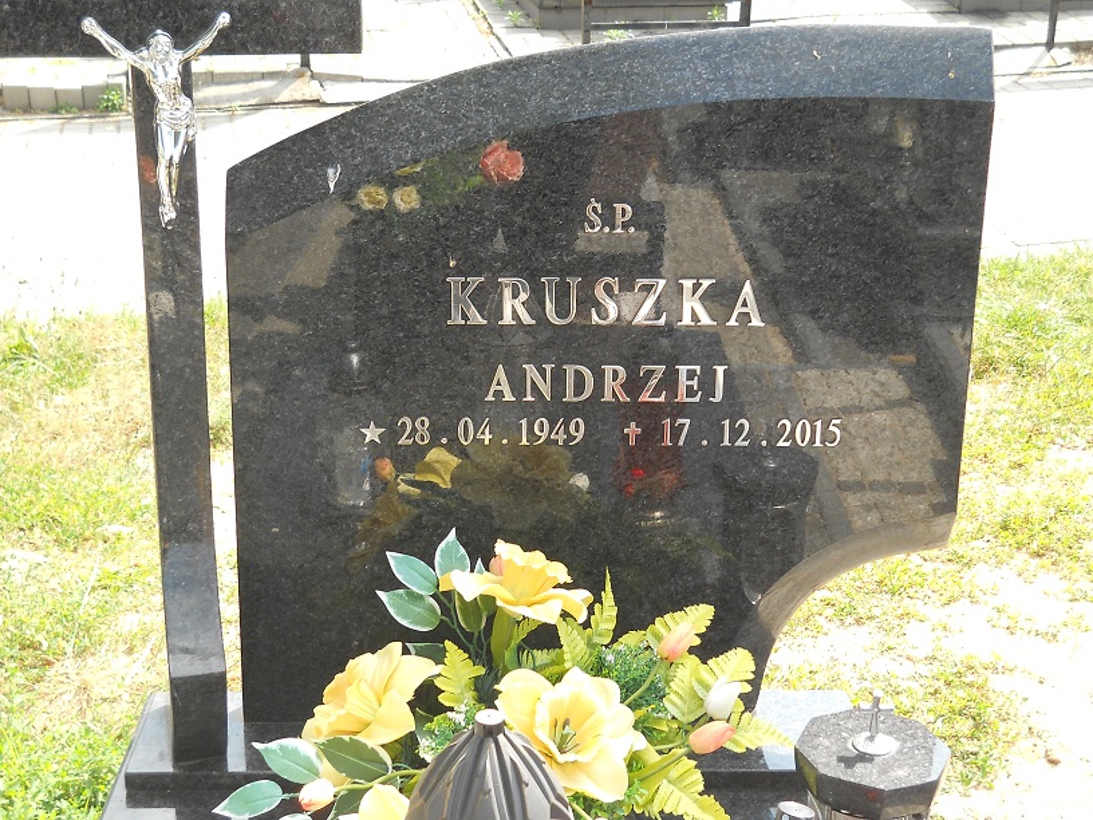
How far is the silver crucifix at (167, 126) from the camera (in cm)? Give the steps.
Opposite edges: (162, 30), (162, 226)
True size ≈ 21.8 cm
Size in pixels = 226 - 30 = 196 px
Focal length ≈ 1510 px
Depth = focal length × true size / size in pixels = 1510 × 21.8 / 196 = 167.9 cm
